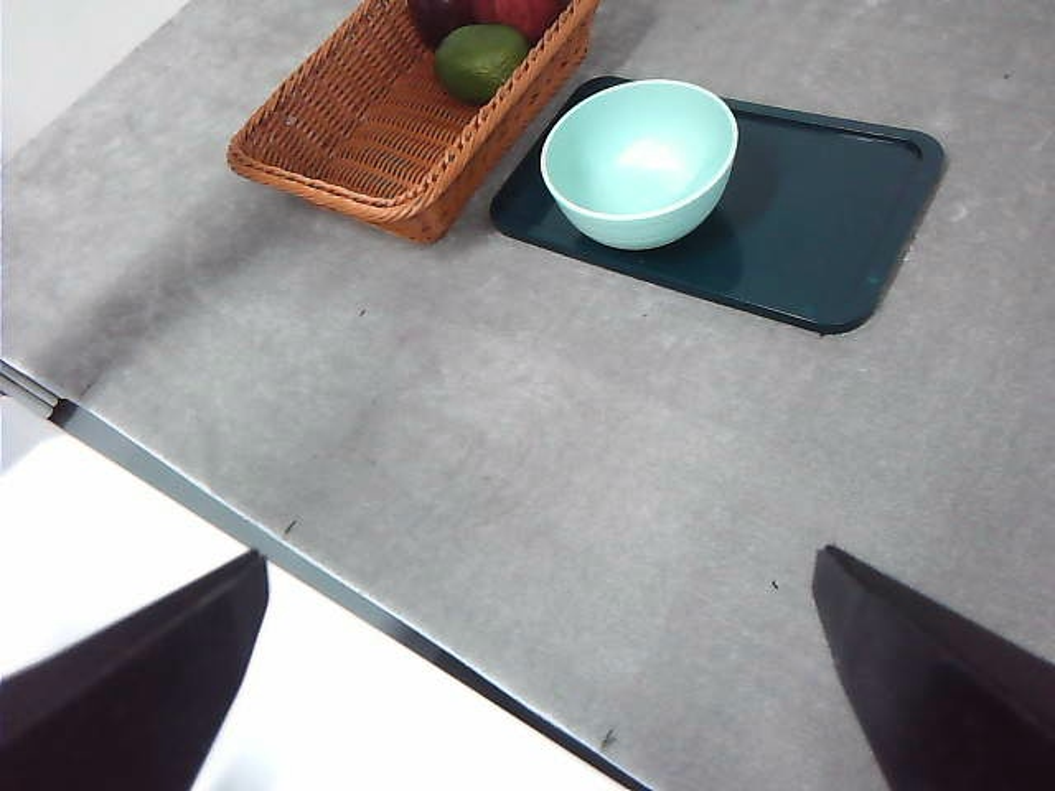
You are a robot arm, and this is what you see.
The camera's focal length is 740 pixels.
more distant: the green fruit near <478, 56> or the black tray near <800, 246> ... The green fruit.
the mint-green bowl near <638, 157>_width ... 121mm.
less depth (the wicker basket near <360, 132> vs the mint-green bowl near <638, 157>) ... The mint-green bowl.
Euclidean distance the green fruit near <478, 56> to the wicker basket near <360, 132> ... 123mm.
